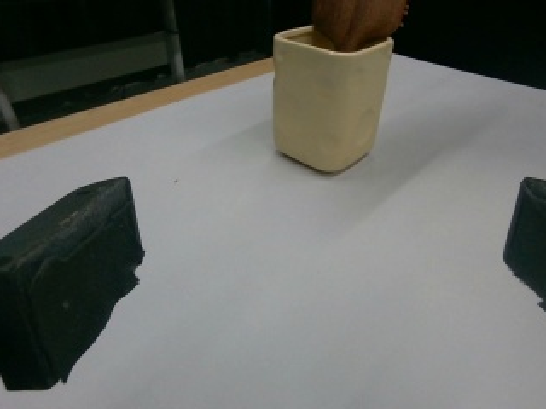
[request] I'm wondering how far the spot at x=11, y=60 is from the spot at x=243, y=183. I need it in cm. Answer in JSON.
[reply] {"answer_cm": 156.0}
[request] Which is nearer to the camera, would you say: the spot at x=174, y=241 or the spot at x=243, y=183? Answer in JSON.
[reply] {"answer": "spot at x=174, y=241"}
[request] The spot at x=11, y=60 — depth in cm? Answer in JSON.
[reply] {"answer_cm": 144.9}
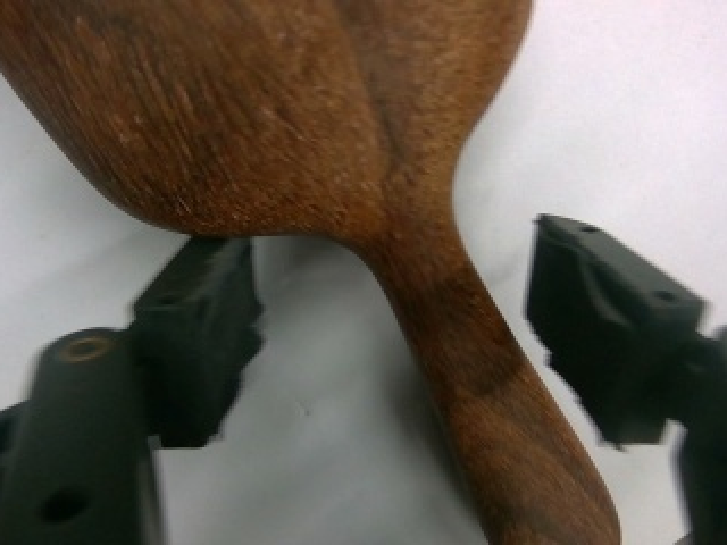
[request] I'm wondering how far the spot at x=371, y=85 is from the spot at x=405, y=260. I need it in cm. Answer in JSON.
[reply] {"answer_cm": 2.8}
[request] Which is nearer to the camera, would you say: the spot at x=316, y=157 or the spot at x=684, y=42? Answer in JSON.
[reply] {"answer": "spot at x=316, y=157"}
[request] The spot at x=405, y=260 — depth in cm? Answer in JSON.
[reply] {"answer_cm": 8.2}
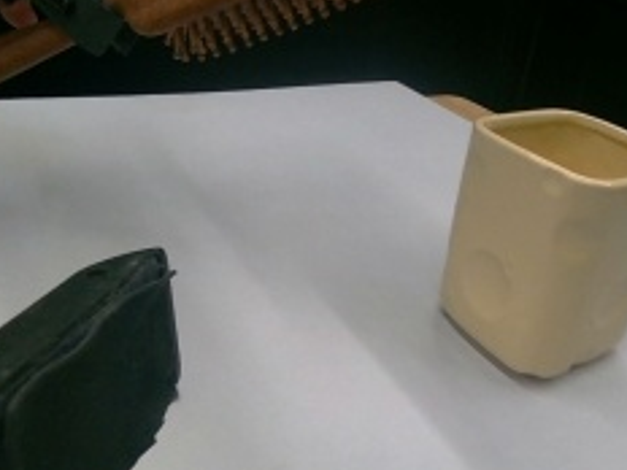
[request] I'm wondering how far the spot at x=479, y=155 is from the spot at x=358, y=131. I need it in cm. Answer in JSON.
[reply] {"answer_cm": 30.8}
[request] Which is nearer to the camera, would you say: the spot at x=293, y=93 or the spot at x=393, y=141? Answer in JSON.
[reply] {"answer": "spot at x=393, y=141"}
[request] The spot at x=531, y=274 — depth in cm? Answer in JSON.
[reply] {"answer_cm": 24.4}
